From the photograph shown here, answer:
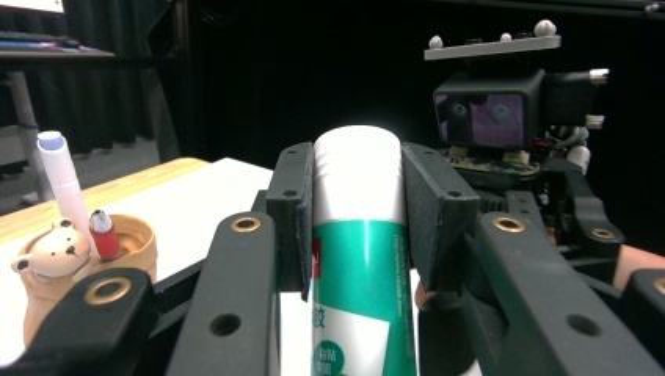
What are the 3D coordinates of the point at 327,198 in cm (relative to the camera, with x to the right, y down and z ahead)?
(-0.1, 0.2, 8.7)

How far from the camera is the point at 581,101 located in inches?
5.85

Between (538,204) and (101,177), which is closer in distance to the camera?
(538,204)

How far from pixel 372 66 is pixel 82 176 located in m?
1.864

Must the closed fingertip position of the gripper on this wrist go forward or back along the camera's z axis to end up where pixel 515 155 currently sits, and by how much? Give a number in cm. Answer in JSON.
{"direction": "forward", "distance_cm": 5.2}

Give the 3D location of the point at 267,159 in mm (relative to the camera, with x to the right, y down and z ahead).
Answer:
(-231, -106, 1218)

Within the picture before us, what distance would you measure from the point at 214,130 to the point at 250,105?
0.265m

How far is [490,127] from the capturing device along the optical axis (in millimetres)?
161

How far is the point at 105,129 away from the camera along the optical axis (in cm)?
221.2

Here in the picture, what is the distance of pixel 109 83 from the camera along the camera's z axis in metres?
2.155

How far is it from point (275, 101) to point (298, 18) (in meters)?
0.264

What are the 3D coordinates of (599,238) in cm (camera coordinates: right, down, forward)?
(8.3, 1.6, 10.5)

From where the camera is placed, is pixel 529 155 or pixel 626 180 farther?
pixel 626 180

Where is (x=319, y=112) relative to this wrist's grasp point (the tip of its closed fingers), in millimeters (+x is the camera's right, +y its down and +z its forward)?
(-44, -225, 914)

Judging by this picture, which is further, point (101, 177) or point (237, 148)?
point (101, 177)

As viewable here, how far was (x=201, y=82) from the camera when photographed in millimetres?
1355

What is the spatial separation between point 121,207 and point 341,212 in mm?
431

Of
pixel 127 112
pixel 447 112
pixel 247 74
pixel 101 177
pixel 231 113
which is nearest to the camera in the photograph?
pixel 447 112

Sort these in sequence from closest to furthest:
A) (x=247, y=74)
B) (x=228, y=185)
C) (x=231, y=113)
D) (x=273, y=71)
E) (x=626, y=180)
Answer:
(x=228, y=185) < (x=626, y=180) < (x=273, y=71) < (x=247, y=74) < (x=231, y=113)

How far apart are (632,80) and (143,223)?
848 mm

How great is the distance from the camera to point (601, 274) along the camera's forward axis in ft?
0.346

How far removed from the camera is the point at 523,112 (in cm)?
14.8

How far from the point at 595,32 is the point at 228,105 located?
1105 millimetres

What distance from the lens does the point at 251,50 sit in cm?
114.9

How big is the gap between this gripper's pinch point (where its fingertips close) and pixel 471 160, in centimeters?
9.3

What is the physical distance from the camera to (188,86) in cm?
131.4

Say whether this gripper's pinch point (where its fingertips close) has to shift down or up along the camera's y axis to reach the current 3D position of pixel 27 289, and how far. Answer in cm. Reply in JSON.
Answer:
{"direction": "down", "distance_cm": 6.6}
